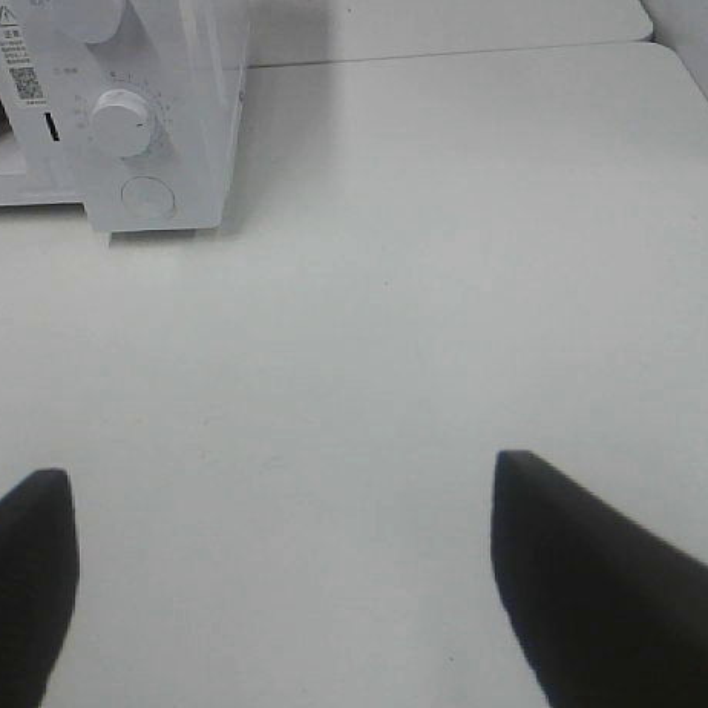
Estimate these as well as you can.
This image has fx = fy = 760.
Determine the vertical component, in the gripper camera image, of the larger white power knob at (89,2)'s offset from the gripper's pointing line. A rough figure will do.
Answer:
up by 9 cm
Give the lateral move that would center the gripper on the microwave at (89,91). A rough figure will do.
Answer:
left by 11 cm
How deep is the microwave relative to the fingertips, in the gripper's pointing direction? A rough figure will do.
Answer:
roughly 38 cm
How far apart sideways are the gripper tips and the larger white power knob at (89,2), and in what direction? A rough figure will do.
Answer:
left by 9 cm
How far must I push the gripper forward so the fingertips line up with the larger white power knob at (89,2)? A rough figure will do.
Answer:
roughly 34 cm
